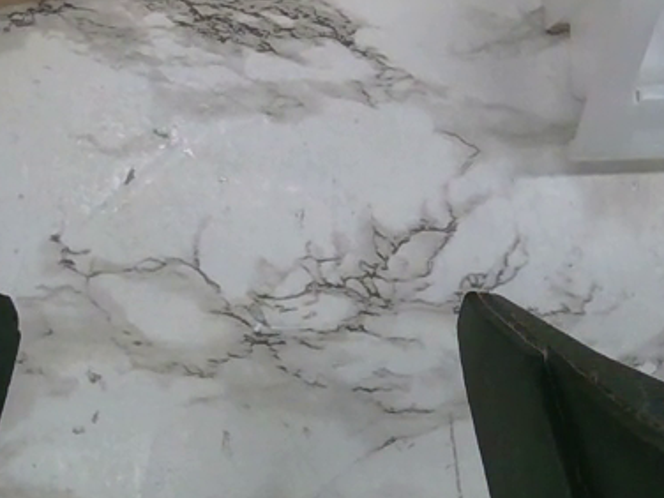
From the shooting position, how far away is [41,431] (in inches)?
10.94

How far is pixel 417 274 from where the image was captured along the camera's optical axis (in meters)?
0.28

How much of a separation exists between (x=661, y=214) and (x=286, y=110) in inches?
5.53

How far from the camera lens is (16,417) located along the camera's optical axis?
27.8cm

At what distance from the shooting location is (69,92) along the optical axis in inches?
10.89

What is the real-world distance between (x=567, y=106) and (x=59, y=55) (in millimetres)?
189

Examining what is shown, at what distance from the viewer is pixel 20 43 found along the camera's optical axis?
0.904 ft

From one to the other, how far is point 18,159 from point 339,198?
0.395 feet

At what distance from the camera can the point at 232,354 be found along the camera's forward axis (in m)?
0.28

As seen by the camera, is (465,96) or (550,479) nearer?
(550,479)

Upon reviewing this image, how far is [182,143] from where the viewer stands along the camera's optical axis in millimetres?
278

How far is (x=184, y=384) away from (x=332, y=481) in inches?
2.53

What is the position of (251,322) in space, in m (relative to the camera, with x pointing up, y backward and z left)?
(-0.027, -0.280, 0.030)

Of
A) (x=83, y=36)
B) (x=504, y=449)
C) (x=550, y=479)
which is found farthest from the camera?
(x=83, y=36)

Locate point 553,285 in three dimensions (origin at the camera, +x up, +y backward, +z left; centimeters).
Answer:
(-1.3, -28.3, -7.9)

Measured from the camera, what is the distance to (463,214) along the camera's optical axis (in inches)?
11.09

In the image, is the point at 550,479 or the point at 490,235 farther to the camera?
the point at 490,235

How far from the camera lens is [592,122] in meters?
0.24

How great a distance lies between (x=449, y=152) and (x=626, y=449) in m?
0.20

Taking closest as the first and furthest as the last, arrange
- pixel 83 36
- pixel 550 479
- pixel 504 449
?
pixel 550 479, pixel 504 449, pixel 83 36

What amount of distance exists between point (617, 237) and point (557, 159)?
3.5cm

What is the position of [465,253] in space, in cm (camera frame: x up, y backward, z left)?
(-0.1, -28.2, -4.8)
